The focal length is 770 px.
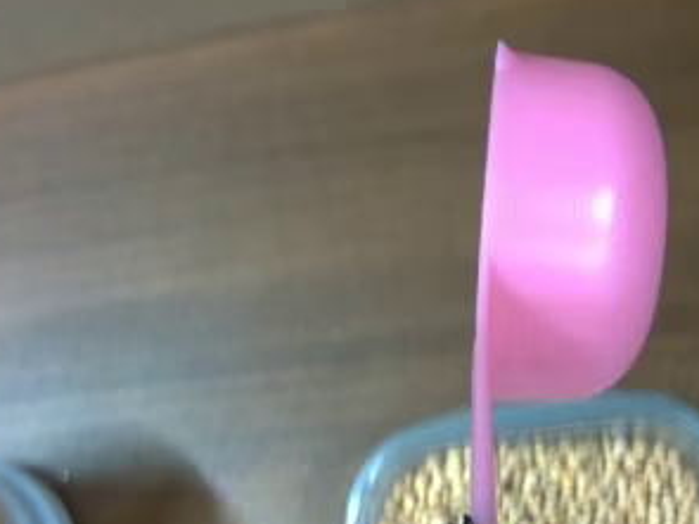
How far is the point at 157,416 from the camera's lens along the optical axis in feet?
1.46

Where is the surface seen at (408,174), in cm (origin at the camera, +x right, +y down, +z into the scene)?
(3.6, -5.1, 45.0)

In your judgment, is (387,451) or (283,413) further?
(283,413)

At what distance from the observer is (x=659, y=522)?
29.8 centimetres

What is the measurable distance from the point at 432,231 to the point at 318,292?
0.07 meters

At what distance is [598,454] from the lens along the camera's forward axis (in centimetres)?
31.5

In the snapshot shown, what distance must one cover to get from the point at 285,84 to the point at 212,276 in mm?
132

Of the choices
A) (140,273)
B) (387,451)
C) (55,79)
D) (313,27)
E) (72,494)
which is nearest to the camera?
(387,451)

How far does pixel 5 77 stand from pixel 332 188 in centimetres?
26.4

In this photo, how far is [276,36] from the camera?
1.714ft

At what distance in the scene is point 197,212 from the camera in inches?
19.21

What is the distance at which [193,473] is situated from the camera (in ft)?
1.39

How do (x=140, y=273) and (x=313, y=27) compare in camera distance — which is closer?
(x=140, y=273)

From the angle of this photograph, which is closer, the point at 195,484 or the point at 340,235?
the point at 195,484

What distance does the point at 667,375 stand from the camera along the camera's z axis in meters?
0.36

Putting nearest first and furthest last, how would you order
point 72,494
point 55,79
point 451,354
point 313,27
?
point 451,354
point 72,494
point 313,27
point 55,79

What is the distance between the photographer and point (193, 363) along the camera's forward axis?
44.9cm

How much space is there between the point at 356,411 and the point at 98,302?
0.583 ft

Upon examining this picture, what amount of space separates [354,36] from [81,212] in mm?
203

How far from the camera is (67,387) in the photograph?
1.542ft

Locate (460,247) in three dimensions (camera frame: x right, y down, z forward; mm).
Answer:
(62, -8, 421)

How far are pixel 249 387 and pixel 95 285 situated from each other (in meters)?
0.12

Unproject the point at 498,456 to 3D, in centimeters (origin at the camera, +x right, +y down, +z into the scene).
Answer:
(6.4, 8.3, 32.0)
